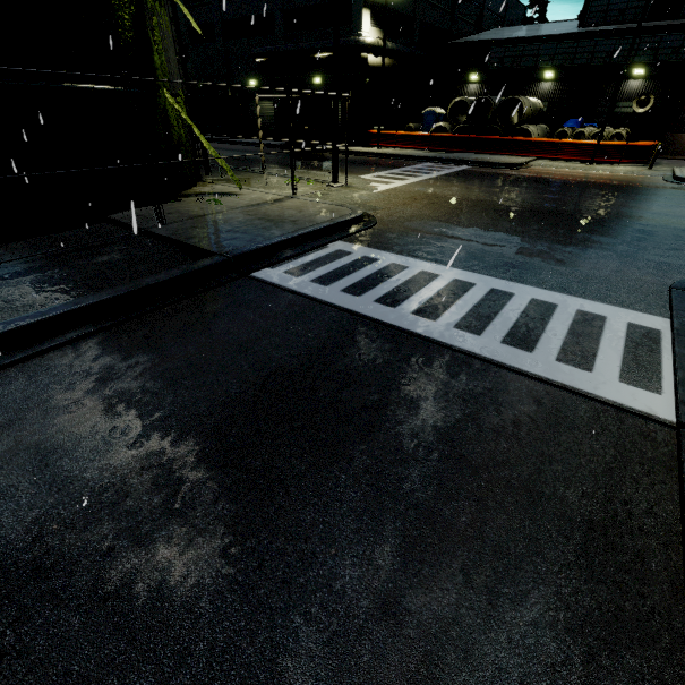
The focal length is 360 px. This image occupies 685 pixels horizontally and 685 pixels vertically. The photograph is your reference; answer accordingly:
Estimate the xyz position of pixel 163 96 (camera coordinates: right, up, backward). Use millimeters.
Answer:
(-5352, 7341, -10859)

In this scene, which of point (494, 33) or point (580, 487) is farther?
point (494, 33)

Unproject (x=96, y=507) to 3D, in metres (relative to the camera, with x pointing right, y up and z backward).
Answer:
(-1.96, -1.32, -2.86)

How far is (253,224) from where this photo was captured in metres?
9.09

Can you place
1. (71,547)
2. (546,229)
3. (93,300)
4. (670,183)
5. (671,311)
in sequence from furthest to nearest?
(670,183) > (546,229) > (671,311) > (93,300) > (71,547)

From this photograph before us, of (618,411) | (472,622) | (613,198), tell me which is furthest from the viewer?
(613,198)

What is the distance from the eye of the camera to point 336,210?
34.8ft

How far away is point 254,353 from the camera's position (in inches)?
186

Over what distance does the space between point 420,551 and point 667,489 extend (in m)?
2.28

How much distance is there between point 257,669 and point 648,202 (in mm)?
18209

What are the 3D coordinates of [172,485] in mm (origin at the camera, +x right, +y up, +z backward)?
(-1440, -1208, -3051)

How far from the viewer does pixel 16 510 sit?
112 inches

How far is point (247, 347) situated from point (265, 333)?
0.40 meters

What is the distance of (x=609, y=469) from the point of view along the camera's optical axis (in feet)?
10.8

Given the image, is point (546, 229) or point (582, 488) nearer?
point (582, 488)

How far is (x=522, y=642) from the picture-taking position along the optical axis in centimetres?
218

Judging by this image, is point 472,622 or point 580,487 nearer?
point 472,622

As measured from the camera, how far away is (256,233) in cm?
842

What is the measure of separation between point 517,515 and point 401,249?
6619 millimetres

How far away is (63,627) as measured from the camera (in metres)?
2.19

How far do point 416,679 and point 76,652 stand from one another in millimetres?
1970

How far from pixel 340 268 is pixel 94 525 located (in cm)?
576

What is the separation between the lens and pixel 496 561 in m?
2.58
